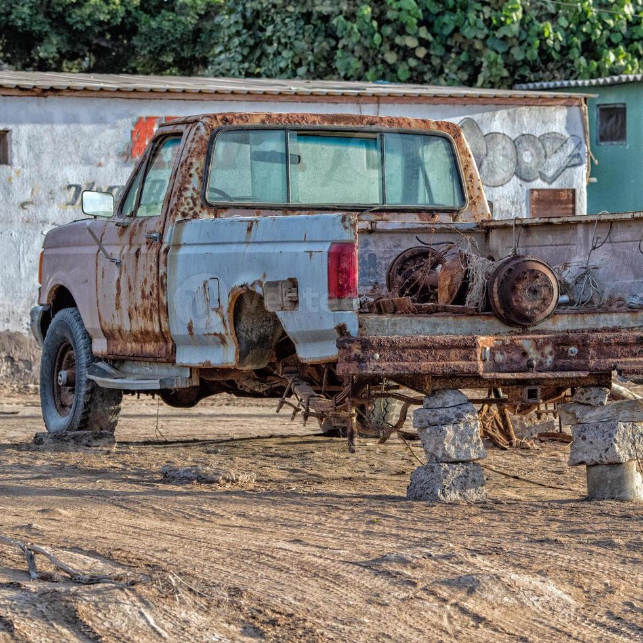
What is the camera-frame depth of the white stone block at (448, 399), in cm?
1413.3
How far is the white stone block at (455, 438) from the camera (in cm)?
1412.5
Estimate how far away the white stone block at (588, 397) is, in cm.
1455.5
